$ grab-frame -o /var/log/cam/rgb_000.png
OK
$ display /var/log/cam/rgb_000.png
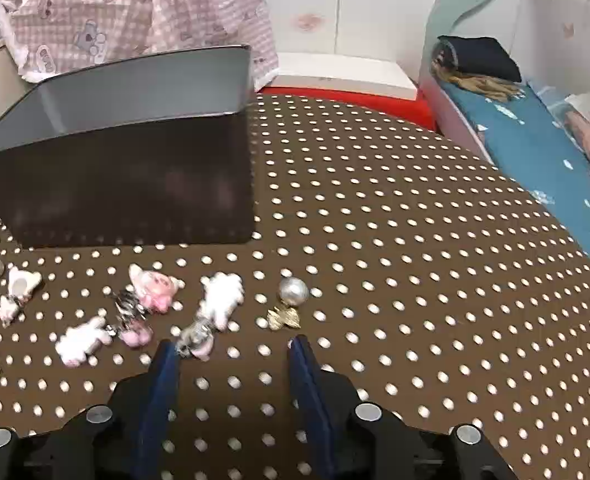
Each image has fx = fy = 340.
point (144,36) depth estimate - 56.6 centimetres
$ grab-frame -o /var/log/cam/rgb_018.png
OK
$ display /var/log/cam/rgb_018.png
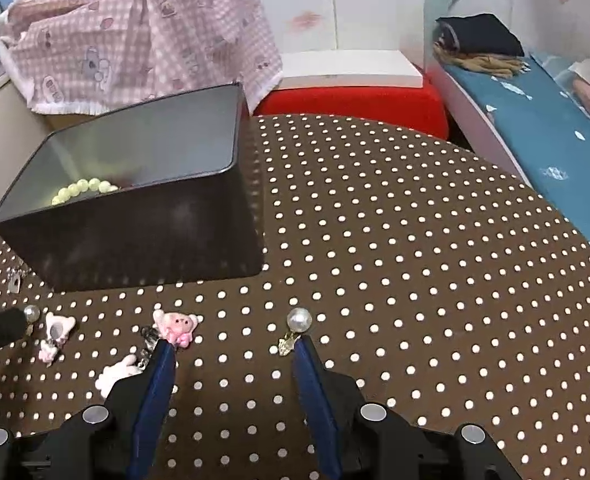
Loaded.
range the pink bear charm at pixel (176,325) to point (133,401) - 7.4 centimetres
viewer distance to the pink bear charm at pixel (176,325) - 14.7 centimetres
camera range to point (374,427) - 6.9 centimetres
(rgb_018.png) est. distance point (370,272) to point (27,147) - 93.9 centimetres
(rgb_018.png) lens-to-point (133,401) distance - 7.4 centimetres
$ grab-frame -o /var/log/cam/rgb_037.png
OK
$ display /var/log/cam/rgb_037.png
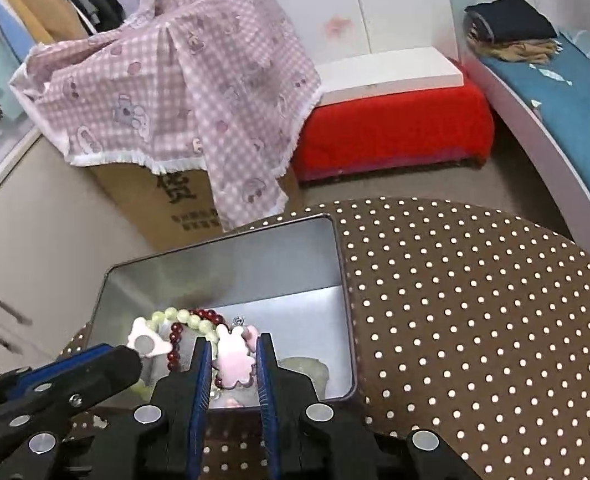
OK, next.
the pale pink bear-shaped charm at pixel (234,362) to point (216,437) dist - 8.8 centimetres
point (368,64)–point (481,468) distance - 130.1 centimetres
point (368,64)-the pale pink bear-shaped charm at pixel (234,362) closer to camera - the pale pink bear-shaped charm at pixel (234,362)
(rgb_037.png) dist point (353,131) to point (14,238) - 105.1 centimetres
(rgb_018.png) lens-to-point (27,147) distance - 68.8 centimetres
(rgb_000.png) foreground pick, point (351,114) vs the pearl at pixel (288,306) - the pearl at pixel (288,306)
